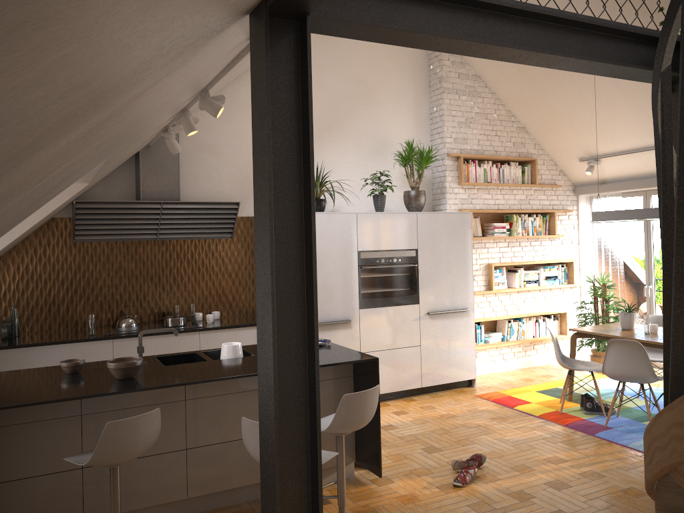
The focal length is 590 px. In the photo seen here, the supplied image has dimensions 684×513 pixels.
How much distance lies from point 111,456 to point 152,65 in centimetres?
225

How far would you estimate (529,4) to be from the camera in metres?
2.12

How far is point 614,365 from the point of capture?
5079 mm

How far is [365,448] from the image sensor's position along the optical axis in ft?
13.5

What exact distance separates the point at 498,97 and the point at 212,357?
16.9 feet

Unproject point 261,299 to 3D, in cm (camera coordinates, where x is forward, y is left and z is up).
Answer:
(168, 23, -19)

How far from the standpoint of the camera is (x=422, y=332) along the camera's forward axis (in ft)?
21.1

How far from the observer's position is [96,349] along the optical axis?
16.8ft

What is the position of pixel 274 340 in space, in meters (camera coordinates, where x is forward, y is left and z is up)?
(1.61, 0.18, -0.30)

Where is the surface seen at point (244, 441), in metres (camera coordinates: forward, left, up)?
(2.90, 0.48, -1.03)

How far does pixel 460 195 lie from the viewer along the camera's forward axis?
733cm

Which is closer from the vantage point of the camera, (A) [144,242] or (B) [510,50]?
(B) [510,50]

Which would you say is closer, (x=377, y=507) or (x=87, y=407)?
(x=87, y=407)

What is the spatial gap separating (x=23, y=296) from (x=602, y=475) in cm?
503

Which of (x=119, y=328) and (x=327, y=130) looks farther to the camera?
(x=327, y=130)

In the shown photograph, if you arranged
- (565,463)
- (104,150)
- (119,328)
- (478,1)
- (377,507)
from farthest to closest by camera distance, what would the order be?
(119,328) → (565,463) → (377,507) → (104,150) → (478,1)

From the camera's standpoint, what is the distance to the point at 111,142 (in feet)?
8.02

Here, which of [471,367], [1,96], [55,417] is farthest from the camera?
[471,367]

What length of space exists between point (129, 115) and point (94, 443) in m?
2.34

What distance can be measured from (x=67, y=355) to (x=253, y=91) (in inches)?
163

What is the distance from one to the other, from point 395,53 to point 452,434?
4.51 metres

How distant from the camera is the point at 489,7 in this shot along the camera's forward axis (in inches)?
79.5

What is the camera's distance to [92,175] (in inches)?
156
